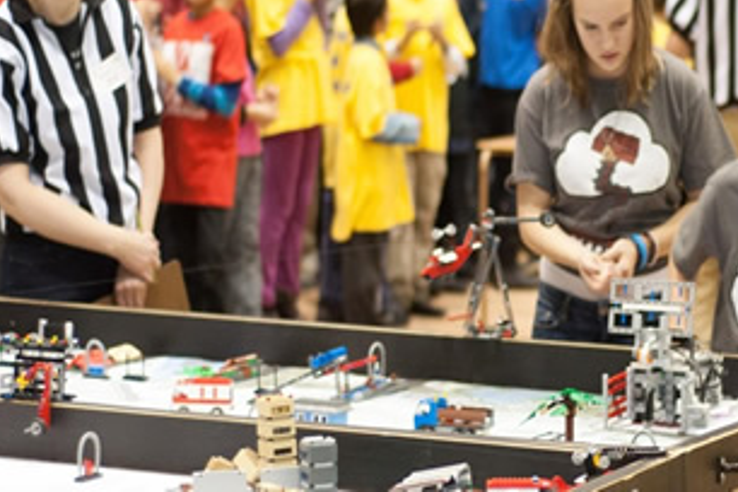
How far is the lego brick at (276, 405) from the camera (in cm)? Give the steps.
Edge pixels: (254, 405), (293, 405)
True span ≈ 5.9 cm
Span in pixels = 293 − 254 = 39 px
Focal length ≈ 1940 px
Distance = focal length × true span / span in pixels = 1940 × 5.9 / 39 = 293.5 cm
